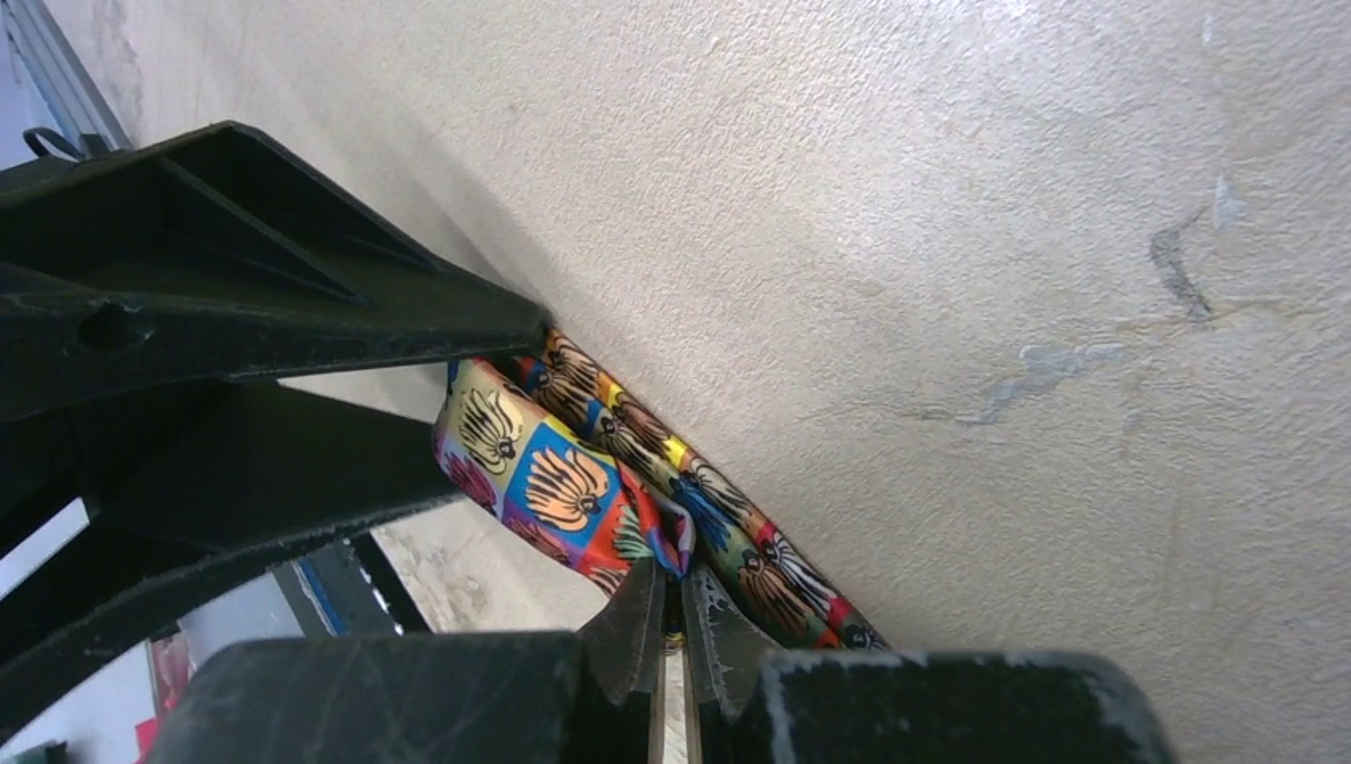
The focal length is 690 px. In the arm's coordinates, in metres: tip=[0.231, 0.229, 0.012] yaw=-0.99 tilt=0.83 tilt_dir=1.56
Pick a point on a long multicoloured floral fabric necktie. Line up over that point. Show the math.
Long multicoloured floral fabric necktie: at (555, 449)
Going straight down, the gripper lands at: (702, 545)
Error right in the picture ≈ -0.022 m
Error up in the picture ≈ 0.023 m
Picture right, in the arm's axes = (cos(yaw), sin(yaw)) = (cos(-0.99), sin(-0.99)) = (0.549, -0.836)
Picture up, in the arm's axes = (-sin(yaw), cos(yaw)) = (0.836, 0.549)
Move = error right × picture right + error up × picture up = -0.022 × (0.549, -0.836) + 0.023 × (0.836, 0.549) = (0.007, 0.031) m
New position = tip + move = (0.231, 0.229) + (0.007, 0.031) = (0.238, 0.260) m
Length of the move = √(0.007² + 0.031²) = 0.032 m
Already lined up (within 0.02 m)? 0.032 ≥ 0.02, so no
